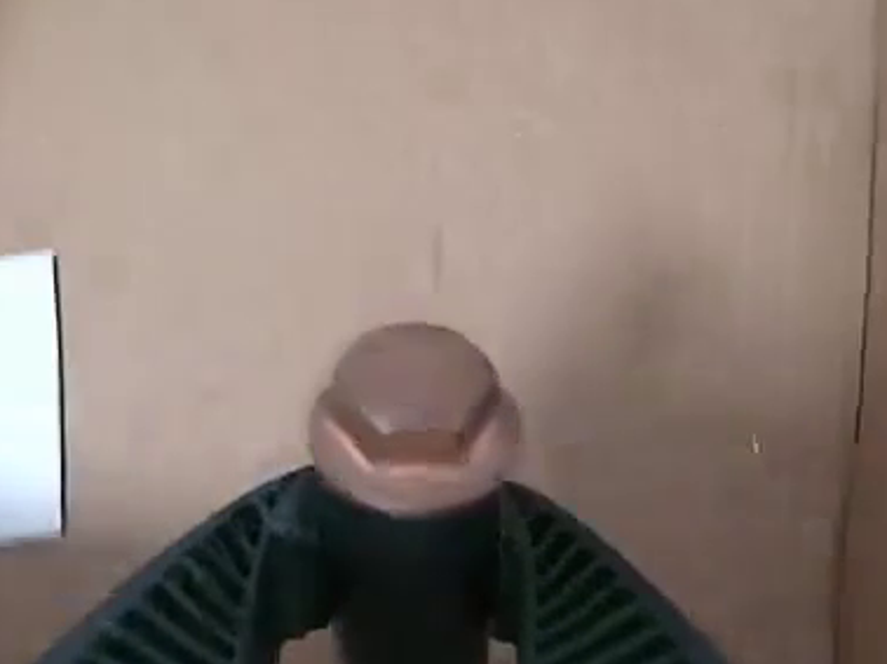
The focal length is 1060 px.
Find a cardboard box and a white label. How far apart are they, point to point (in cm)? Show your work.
Cardboard box: at (615, 120), depth ≈ 20.5 cm
White label: at (8, 397), depth ≈ 19.2 cm
Offset across the image ≈ 12.4 cm
Depth offset = 20.5 - 19.2 = 1.3 cm
Total distance = sqrt(offset across the image^2 + depth offset^2) = sqrt(12.4^2 + 1.3^2) = 12.5 cm
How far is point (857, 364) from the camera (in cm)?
18.7
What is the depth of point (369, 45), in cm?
21.1
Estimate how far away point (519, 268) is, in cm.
19.7
